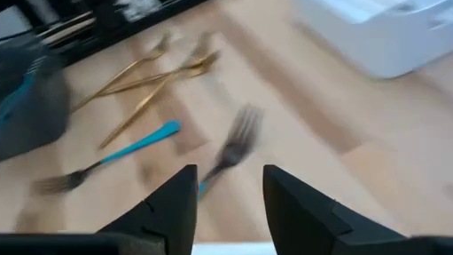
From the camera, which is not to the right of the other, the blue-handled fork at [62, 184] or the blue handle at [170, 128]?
The blue-handled fork.
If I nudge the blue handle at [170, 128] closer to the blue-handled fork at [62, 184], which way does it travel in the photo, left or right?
Left.
